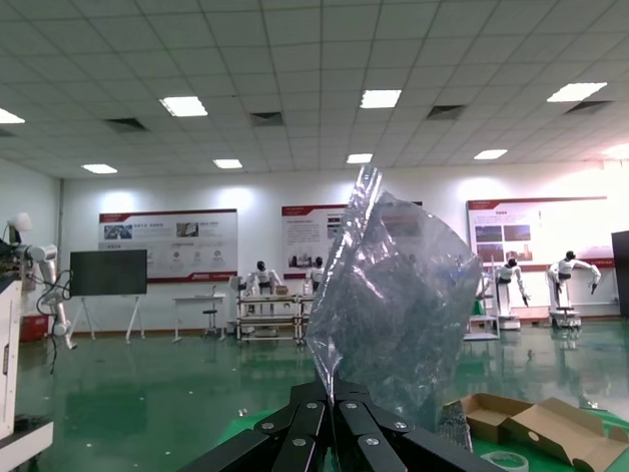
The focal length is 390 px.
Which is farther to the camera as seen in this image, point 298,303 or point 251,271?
point 251,271

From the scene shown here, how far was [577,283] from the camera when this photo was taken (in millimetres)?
8260

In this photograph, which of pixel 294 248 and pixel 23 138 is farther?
pixel 294 248

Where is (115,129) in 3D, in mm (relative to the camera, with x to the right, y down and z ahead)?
(-3332, -1779, 6517)

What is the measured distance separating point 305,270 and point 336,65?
4900 millimetres

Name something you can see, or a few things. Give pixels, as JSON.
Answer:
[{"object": "packaging", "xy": [395, 298]}]

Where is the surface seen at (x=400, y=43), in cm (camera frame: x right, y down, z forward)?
(97.8, -219.7, 446.8)

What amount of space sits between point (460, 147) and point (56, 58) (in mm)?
6812

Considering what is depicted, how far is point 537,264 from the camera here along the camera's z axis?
8.573m

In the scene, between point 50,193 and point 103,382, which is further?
point 50,193

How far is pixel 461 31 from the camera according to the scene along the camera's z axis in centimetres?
428.0

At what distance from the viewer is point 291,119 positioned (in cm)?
637.4

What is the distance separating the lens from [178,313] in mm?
8316

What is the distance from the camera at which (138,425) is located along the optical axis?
3.353 meters

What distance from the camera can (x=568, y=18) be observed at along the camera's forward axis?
4.104 metres

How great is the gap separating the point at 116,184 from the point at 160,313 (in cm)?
315.0

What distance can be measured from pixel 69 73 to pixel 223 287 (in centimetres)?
513.8

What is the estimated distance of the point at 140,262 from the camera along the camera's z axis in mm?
7489
